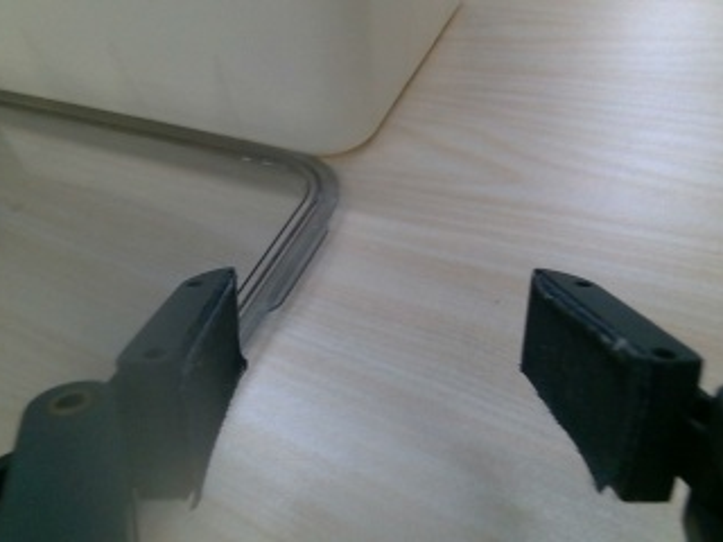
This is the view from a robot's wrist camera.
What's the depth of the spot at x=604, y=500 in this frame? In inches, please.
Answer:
Approximately 4.9 in.
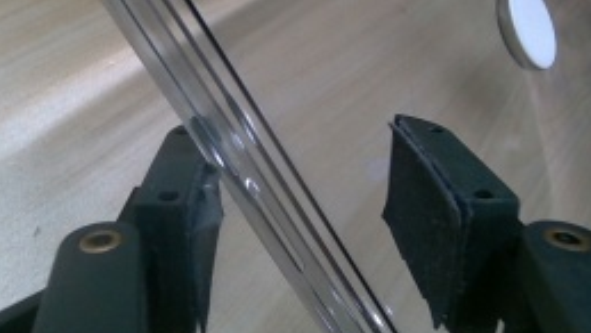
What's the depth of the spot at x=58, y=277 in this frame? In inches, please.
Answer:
Approximately 2.5 in.
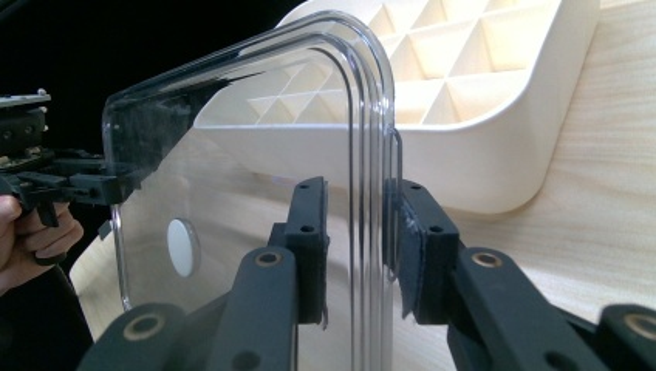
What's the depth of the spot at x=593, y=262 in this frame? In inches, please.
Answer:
Approximately 5.8 in.
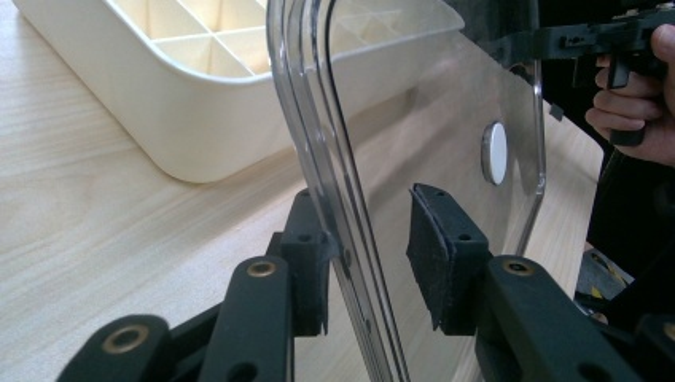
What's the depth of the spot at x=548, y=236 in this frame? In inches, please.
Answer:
Approximately 11.9 in.
